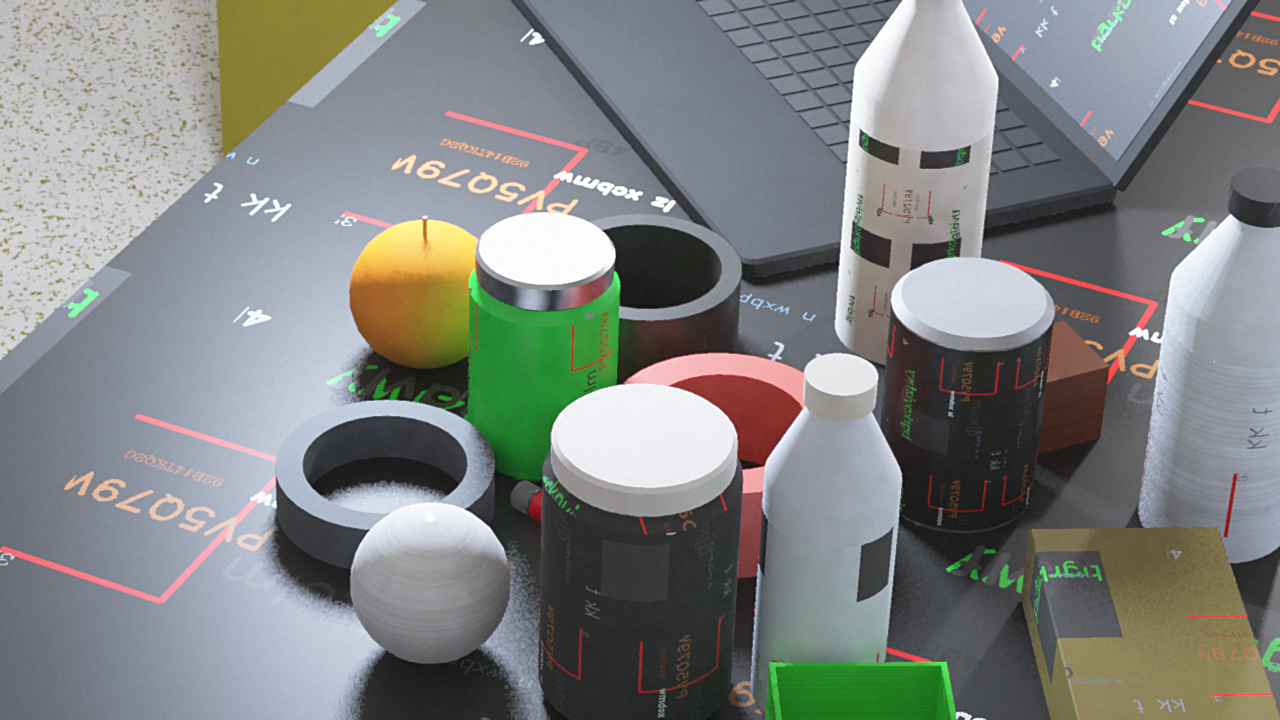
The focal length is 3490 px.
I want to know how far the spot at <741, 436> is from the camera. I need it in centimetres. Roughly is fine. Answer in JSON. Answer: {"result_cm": 165}
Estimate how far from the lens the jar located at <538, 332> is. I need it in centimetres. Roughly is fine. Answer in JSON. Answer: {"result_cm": 158}
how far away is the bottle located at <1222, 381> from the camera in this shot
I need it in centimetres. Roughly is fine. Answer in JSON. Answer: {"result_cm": 155}
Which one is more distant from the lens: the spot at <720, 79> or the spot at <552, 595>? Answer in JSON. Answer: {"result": "spot at <720, 79>"}
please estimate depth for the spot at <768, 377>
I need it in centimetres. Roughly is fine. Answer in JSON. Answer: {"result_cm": 163}
